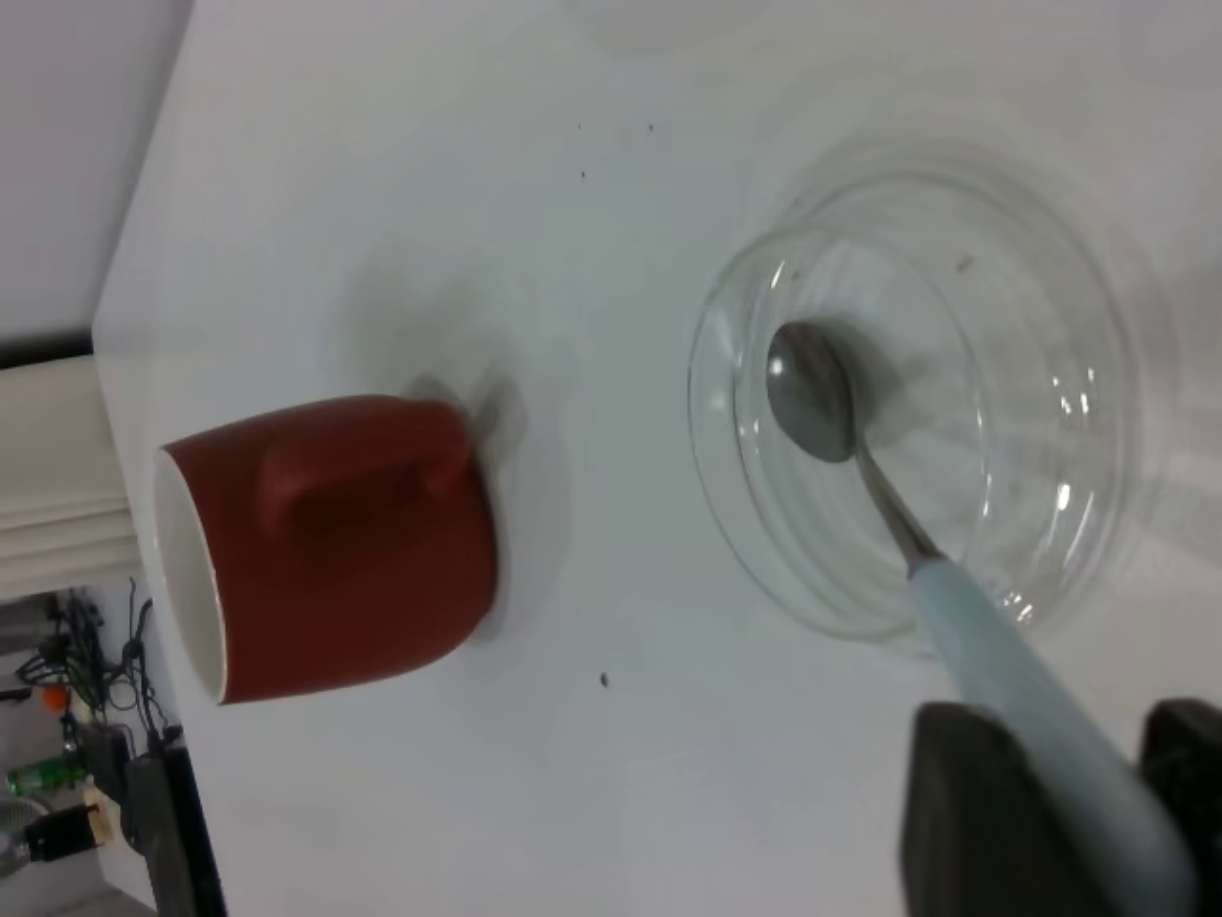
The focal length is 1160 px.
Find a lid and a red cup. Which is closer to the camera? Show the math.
Lid: at (1032, 308), depth ≈ 18.8 cm
Red cup: at (327, 545), depth ≈ 33.5 cm
Comparison: 18.8 < 33.5
Closer: lid
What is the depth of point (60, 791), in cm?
234.4
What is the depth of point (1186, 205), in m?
0.164
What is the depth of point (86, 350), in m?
0.941
